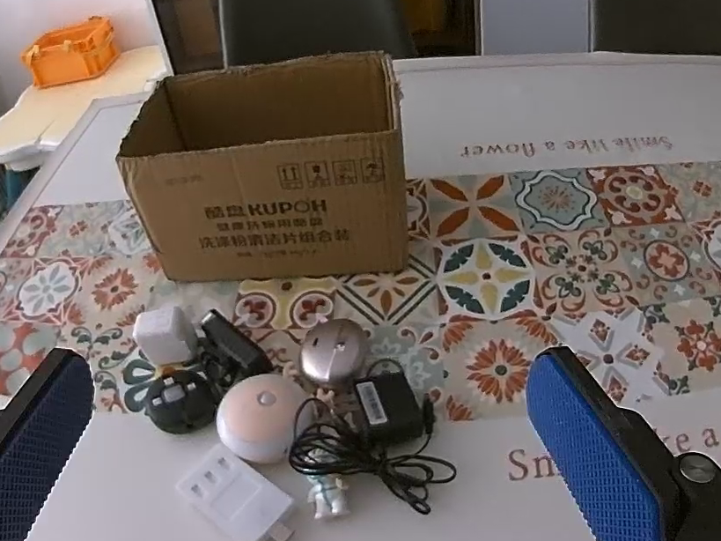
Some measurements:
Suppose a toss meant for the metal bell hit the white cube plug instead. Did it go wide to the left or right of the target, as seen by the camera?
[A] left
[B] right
A
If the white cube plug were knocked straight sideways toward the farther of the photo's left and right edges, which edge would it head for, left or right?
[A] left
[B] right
B
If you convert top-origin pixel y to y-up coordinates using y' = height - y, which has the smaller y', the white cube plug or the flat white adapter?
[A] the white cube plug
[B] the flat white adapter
B
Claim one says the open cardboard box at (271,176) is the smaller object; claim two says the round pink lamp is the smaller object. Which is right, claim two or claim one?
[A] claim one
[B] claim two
B
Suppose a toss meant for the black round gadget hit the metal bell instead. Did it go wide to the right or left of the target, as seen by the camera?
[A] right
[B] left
A
